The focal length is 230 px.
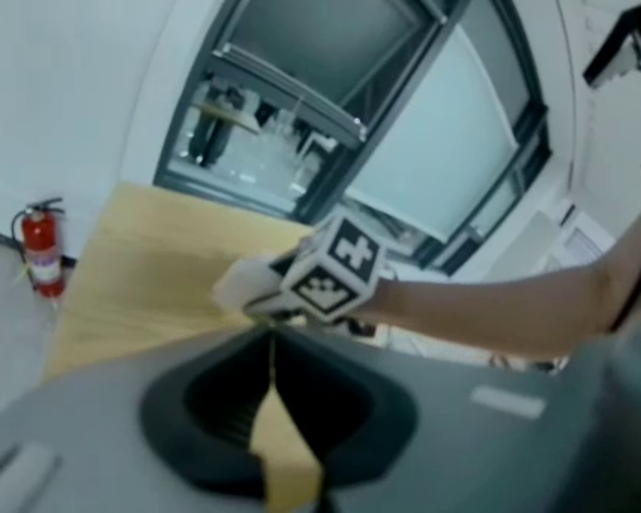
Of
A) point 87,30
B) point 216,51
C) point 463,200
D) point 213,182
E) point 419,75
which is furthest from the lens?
point 463,200

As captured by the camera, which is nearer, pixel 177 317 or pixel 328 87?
pixel 177 317

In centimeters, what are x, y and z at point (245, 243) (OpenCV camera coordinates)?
(-17.2, -2.6, 50.3)

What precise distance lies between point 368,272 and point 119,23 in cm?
79.0

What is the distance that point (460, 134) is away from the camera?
142.1 centimetres

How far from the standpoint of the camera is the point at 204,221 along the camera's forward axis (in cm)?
46.2

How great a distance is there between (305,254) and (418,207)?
70.45 inches

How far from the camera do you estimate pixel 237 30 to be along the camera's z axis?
2.143ft

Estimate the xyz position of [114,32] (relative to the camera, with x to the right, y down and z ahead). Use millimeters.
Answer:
(-499, -561, 240)

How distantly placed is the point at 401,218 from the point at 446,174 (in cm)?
49.3

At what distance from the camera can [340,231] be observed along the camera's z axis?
0.203 m

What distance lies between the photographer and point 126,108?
39.8cm

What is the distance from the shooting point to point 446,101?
119.5 centimetres

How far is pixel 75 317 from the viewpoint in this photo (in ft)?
0.608

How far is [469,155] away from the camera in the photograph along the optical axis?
1599mm

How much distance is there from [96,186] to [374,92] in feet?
4.473

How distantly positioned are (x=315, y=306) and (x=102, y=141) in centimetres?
77.5

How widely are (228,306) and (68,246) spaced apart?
964mm

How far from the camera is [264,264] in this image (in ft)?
1.117

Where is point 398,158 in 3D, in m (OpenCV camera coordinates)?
(0.519, -0.605, 1.363)

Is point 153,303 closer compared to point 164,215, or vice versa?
point 153,303

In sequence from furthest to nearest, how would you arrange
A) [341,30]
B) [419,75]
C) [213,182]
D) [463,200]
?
[463,200] > [213,182] > [419,75] > [341,30]

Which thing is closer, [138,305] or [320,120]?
[138,305]
